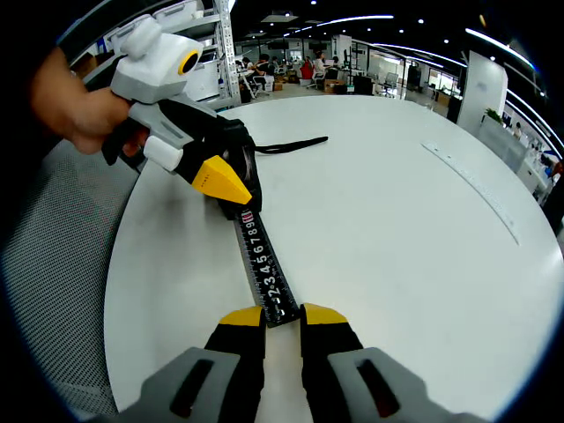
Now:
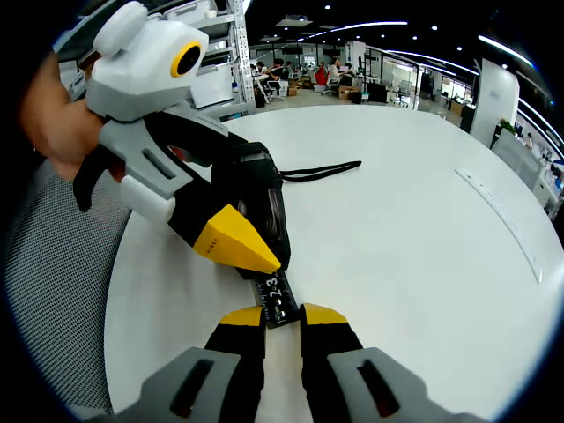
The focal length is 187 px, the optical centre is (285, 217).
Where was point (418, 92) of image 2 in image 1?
[404, 85]
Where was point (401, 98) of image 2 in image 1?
[387, 90]
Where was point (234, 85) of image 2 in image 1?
[220, 81]
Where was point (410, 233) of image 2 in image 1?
[367, 185]
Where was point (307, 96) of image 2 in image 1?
[293, 90]
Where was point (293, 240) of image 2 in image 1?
[268, 191]
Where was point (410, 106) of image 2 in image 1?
[396, 97]
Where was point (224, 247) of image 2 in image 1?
[213, 180]
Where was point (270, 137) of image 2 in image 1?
[252, 124]
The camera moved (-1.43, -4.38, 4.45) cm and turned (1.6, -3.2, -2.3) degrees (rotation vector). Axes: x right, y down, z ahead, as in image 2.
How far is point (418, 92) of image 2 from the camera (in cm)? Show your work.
Same point in image 1: (404, 85)
Lens distortion: too large to triangulate
Depth by eye ≈ 335.7 cm
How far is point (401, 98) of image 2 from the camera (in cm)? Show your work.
Same point in image 1: (387, 90)
Lens distortion: too large to triangulate
Depth by eye ≈ 351.3 cm
